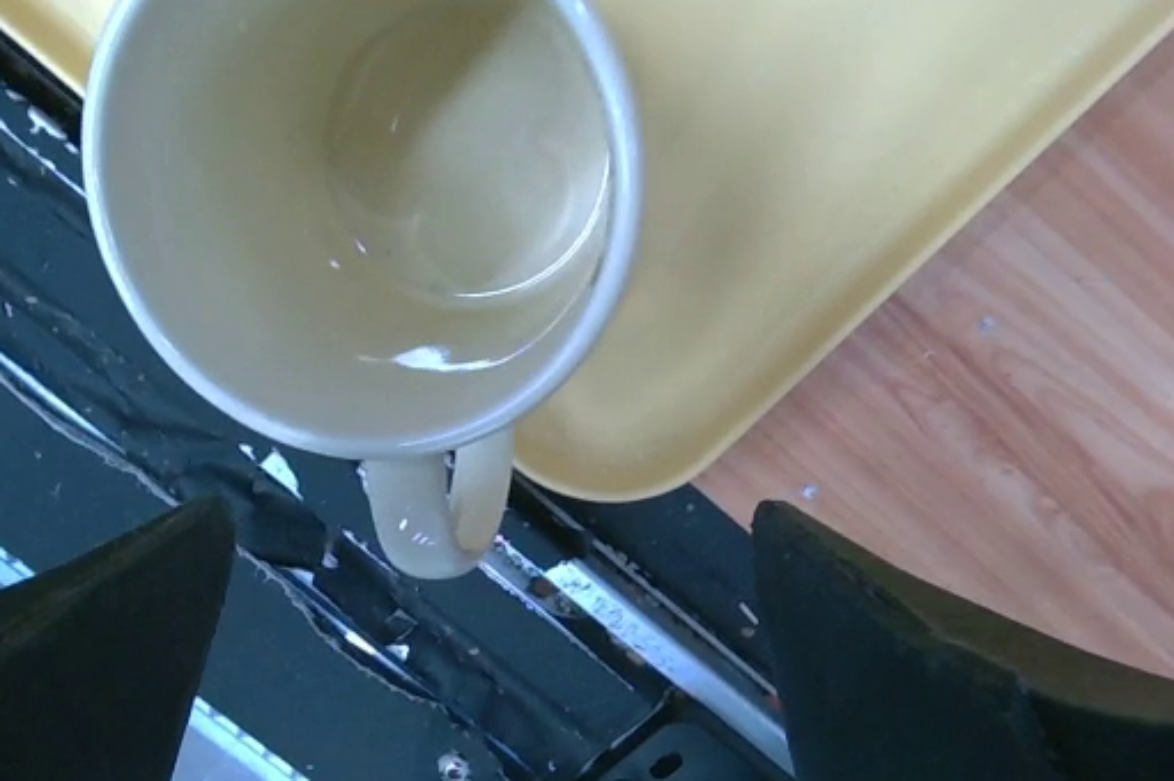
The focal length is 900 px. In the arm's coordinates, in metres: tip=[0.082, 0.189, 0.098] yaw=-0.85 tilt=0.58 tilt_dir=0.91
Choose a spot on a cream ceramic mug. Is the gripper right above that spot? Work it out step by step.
Cream ceramic mug: at (361, 132)
Where the gripper would land: (540, 389)
Error right in the picture ≈ -0.041 m
Error up in the picture ≈ 0.063 m
Picture right, in the arm's axes = (cos(yaw), sin(yaw)) = (cos(-0.85), sin(-0.85)) = (0.660, -0.751)
Picture up, in the arm's axes = (-sin(yaw), cos(yaw)) = (0.751, 0.660)
Move = error right × picture right + error up × picture up = -0.041 × (0.660, -0.751) + 0.063 × (0.751, 0.660) = (0.020, 0.072) m
New position = tip + move = (0.082, 0.189) + (0.020, 0.072) = (0.102, 0.261) m
Distance to move = √(0.020² + 0.072²) = 0.075 m
Lined up (within 0.02 m)? 0.075 ≥ 0.02, so no
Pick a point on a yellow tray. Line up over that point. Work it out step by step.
Yellow tray: at (862, 40)
Where the gripper would land: (540, 389)
Error right in the picture ≈ 0.070 m
Error up in the picture ≈ 0.082 m
Picture right, in the arm's axes = (cos(yaw), sin(yaw)) = (cos(-0.85), sin(-0.85)) = (0.660, -0.751)
Picture up, in the arm's axes = (-sin(yaw), cos(yaw)) = (0.751, 0.660)
Move = error right × picture right + error up × picture up = 0.070 × (0.660, -0.751) + 0.082 × (0.751, 0.660) = (0.108, 0.002) m
New position = tip + move = (0.082, 0.189) + (0.108, 0.002) = (0.190, 0.191) m
Distance to move = √(0.108² + 0.002²) = 0.108 m
Lined up to begin with (within 0.02 m)? 0.108 ≥ 0.02, so no
